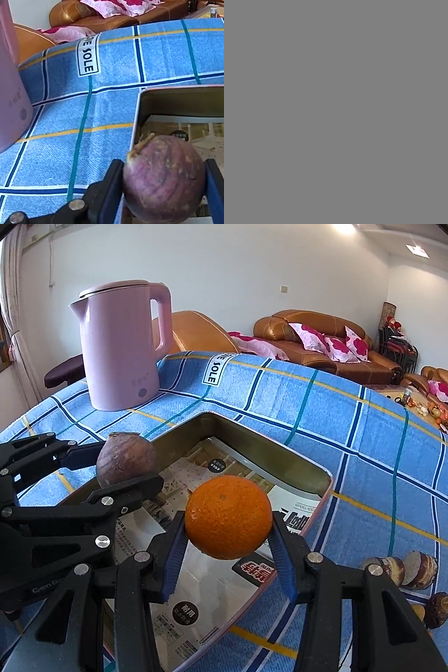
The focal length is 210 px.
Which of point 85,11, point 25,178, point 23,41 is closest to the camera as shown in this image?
point 25,178

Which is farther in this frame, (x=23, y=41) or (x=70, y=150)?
(x=23, y=41)

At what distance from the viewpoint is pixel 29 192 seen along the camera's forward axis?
0.19 m

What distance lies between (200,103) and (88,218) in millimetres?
167

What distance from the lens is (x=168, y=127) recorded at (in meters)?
0.21

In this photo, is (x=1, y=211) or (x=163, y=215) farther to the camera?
(x=1, y=211)

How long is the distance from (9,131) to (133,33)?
0.756ft

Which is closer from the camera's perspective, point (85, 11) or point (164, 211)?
point (164, 211)

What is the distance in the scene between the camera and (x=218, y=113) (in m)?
0.20

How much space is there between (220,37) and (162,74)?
11.4 cm

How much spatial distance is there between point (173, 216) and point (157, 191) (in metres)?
0.01

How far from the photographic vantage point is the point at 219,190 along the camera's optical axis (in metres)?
0.08

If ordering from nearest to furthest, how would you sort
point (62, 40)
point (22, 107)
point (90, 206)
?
1. point (90, 206)
2. point (22, 107)
3. point (62, 40)

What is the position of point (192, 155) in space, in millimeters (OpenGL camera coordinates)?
(39, -21, -95)

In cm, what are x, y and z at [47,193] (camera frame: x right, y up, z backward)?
(-6.4, -7.5, -18.2)

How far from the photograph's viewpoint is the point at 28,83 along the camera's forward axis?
0.34 meters

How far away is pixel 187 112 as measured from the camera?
212mm

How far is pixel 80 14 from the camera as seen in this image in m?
2.08

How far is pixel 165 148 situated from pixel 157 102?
0.398ft

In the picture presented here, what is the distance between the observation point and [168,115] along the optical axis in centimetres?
22.0

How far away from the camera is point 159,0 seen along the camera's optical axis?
9.208 feet

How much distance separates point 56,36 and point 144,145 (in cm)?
127.7

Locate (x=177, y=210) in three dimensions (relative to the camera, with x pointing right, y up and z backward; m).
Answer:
(0.028, -0.045, -0.084)
